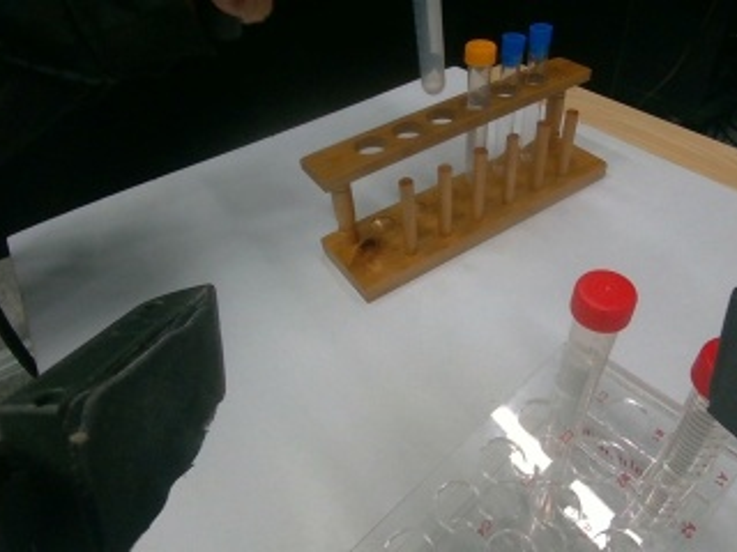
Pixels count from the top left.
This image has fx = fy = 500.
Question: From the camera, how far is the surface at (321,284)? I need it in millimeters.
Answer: 367

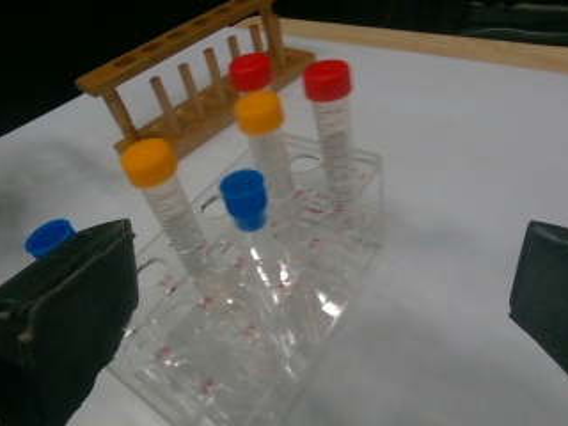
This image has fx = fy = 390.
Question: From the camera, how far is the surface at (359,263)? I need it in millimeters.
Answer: 235

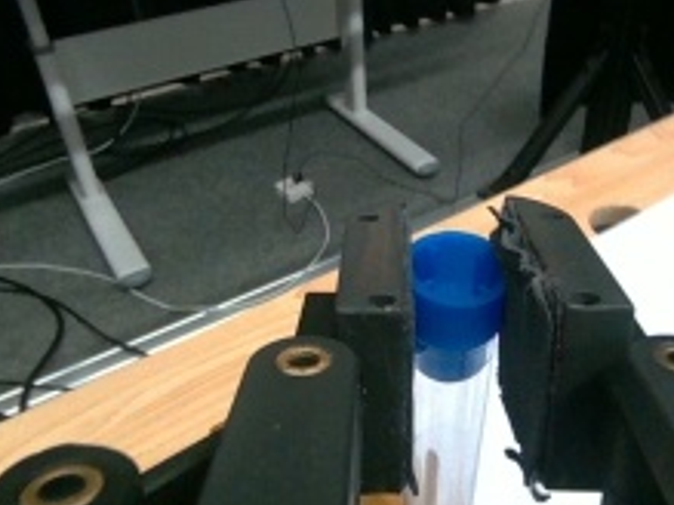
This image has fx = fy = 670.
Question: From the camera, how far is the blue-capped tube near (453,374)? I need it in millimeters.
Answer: 98

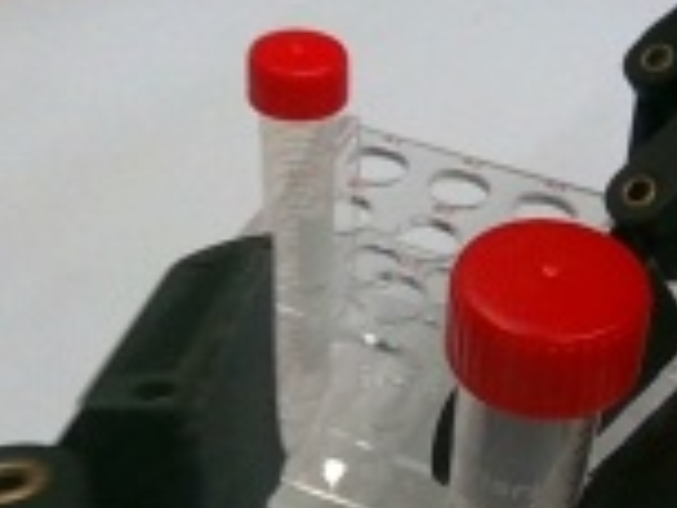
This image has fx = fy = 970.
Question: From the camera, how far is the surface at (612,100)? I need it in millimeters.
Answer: 429

